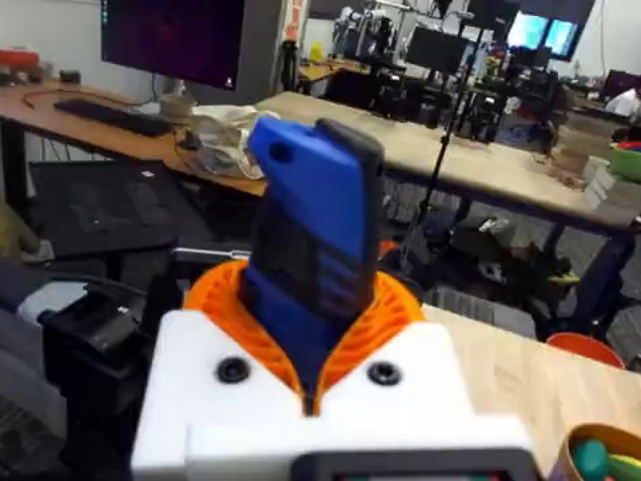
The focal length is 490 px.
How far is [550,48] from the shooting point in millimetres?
5045

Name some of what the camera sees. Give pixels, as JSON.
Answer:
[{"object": "screwdriver", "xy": [311, 254]}]

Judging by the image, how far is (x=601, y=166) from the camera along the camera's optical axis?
6.623 ft

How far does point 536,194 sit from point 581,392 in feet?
4.567

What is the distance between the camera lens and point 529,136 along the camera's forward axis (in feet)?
14.771

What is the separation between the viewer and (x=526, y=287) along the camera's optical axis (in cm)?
237.6

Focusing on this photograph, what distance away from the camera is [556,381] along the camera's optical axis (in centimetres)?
76.1

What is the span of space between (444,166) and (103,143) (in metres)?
1.346

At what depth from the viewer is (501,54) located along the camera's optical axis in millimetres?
4629

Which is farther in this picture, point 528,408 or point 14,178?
point 14,178

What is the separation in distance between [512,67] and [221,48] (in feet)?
11.359

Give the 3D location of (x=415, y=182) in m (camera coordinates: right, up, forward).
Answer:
(0.391, 0.240, 2.027)

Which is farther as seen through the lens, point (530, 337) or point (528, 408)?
point (530, 337)

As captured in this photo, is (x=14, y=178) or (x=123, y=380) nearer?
(x=123, y=380)

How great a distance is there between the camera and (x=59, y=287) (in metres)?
0.369

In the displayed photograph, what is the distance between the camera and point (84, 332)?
13.08 inches

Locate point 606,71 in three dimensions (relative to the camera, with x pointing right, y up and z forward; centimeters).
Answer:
(284.8, 168.9, 497.8)

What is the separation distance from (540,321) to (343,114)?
54.95 inches
